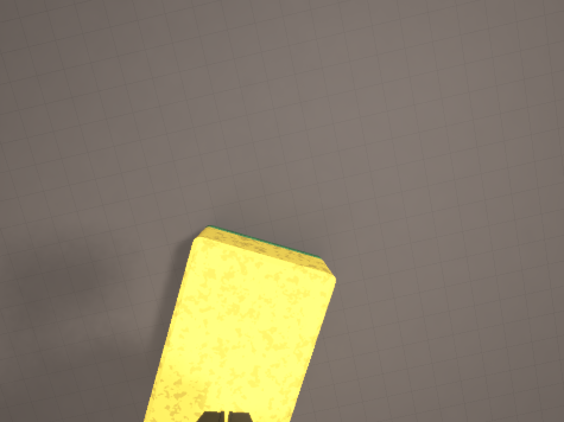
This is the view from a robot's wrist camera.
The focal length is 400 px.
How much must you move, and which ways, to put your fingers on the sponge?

right: 0 cm, up: 1 cm and forward: 5 cm

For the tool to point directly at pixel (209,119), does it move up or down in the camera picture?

up

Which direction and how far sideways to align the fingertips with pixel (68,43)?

left: 8 cm

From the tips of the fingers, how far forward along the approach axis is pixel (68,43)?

approximately 8 cm

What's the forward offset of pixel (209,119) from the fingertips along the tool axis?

approximately 8 cm

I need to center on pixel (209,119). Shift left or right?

left

